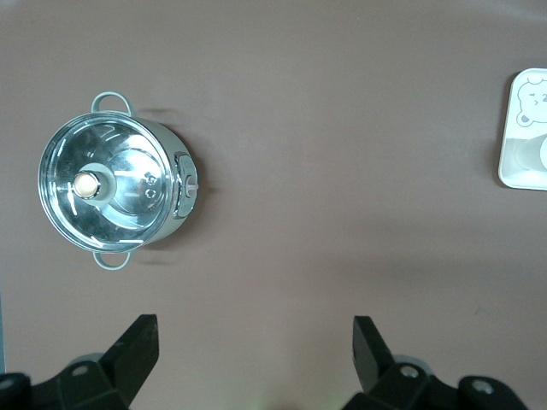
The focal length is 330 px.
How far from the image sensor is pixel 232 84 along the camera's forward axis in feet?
2.16

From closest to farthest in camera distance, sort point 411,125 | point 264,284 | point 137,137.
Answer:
point 137,137
point 411,125
point 264,284

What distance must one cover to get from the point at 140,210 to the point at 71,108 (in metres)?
0.27

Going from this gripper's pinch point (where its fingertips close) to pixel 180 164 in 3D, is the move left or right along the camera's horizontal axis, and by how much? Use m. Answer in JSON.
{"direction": "left", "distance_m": 0.158}

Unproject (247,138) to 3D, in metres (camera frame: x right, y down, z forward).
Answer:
(-0.058, -0.141, 0.668)

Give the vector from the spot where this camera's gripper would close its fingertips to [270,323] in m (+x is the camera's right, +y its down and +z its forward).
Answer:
(-0.002, 0.182, 0.539)

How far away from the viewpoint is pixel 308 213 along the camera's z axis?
0.67 meters

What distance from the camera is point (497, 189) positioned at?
2.105 ft

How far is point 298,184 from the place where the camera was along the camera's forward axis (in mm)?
670

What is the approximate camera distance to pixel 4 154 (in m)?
0.71

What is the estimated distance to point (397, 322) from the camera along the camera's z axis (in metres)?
0.68

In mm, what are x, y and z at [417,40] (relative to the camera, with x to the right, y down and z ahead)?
(269, -320, 625)

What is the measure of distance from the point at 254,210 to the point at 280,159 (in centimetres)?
11.7

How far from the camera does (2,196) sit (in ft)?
2.36

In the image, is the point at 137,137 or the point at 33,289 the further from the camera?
the point at 33,289

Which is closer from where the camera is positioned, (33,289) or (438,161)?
(438,161)

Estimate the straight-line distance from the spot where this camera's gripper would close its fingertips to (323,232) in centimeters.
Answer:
52.3

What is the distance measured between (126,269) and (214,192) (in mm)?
258

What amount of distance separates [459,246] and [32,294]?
0.93 meters

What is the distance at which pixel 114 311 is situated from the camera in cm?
72.8

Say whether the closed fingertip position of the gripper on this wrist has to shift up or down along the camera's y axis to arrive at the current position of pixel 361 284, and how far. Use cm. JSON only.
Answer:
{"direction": "down", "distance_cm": 9.3}

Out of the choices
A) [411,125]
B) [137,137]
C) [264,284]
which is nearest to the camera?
[137,137]

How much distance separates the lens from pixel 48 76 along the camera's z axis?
0.69m

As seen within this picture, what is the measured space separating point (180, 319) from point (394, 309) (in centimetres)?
45.4

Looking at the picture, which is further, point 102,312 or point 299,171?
point 102,312

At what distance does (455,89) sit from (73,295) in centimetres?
90.5

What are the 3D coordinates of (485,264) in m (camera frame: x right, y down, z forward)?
(0.420, 0.112, 0.658)
